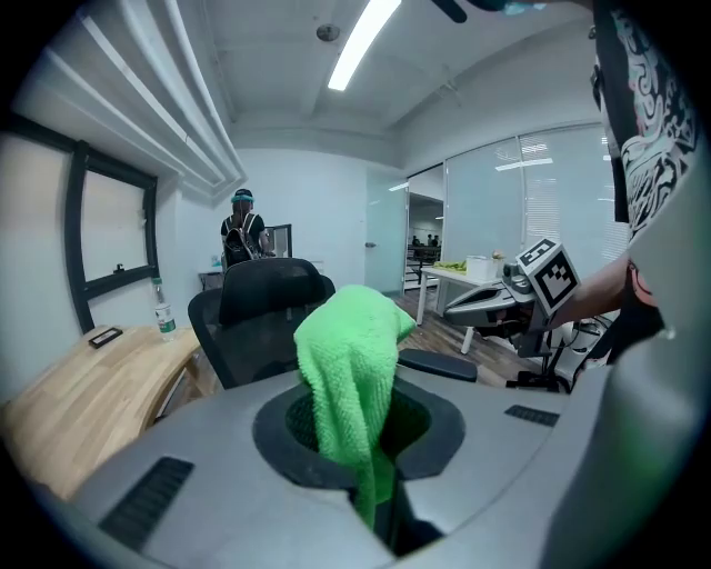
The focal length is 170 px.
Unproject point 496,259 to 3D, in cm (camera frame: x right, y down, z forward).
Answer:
(147.7, -24.5, 148.2)

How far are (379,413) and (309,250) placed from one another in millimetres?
2682

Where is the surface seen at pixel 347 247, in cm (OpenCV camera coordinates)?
(-16.6, -60.0, 281.3)

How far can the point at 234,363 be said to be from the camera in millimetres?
399

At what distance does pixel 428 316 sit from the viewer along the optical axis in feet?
8.174

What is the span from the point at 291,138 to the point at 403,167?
84.18 inches

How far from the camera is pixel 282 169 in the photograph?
214.0 cm

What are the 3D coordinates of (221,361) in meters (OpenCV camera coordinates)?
(-0.387, 0.227, 0.379)

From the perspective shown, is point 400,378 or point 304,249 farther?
point 304,249

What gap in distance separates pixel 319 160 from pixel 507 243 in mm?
2882

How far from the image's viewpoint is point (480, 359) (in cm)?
143.0

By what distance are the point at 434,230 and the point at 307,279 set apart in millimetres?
3796

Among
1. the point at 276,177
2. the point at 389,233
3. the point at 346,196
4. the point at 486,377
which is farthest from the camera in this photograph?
the point at 389,233

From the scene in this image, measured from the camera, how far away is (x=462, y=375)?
362 millimetres

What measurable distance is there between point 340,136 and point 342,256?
2.111 m

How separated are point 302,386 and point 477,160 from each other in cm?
281.6

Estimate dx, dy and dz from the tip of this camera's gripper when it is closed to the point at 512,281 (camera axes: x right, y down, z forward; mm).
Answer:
(235, -55, 98)

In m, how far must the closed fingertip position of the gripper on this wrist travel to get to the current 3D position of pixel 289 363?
0.499

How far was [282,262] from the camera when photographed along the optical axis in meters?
0.535

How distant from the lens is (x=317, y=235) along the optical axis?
2.576 meters

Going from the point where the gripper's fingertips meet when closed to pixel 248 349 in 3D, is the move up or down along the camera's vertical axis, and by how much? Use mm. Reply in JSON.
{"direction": "down", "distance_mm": 150}

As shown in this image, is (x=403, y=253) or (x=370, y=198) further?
(x=403, y=253)

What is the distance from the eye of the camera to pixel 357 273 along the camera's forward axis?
2.990 m

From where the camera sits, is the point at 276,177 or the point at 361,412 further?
the point at 276,177

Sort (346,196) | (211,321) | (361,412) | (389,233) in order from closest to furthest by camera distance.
1. (361,412)
2. (211,321)
3. (346,196)
4. (389,233)

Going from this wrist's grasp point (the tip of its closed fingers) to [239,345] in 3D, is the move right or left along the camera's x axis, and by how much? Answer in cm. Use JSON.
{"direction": "left", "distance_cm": 35.8}

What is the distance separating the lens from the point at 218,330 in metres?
0.398
